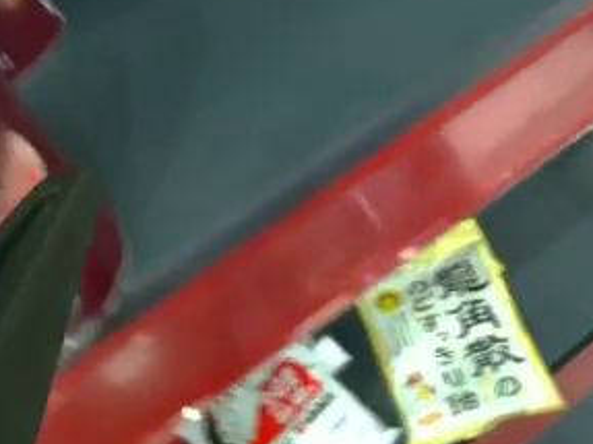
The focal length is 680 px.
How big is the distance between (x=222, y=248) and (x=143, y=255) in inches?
0.98

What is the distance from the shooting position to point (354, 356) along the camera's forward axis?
1.989 feet

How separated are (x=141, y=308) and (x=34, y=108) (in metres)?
0.113

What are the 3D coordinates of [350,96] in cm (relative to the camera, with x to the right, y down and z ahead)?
(1.8, -4.3, 23.2)

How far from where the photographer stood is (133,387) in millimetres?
213

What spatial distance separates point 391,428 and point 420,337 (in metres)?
0.080

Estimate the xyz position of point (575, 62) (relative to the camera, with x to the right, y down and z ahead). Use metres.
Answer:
(0.097, -0.055, 0.236)

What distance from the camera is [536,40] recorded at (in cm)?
22.7

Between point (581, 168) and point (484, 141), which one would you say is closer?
point (484, 141)

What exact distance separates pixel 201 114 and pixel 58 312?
14.8 cm

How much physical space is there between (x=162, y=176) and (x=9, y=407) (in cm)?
14.9

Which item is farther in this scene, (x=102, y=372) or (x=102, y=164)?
(x=102, y=164)

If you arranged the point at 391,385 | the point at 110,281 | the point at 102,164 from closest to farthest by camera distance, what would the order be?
the point at 110,281, the point at 102,164, the point at 391,385

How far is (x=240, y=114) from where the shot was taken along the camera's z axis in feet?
0.789

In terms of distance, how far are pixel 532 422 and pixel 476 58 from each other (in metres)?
0.423

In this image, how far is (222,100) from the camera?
24.8 centimetres

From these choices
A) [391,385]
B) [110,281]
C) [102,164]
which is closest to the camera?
[110,281]

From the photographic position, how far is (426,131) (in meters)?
0.222

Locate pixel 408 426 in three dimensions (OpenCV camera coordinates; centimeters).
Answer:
(9.1, 16.7, 55.7)

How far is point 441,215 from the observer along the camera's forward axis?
0.236m

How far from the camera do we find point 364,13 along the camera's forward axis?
10.05 inches

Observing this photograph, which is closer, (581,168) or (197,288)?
(197,288)

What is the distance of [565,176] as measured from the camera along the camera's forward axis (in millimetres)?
672
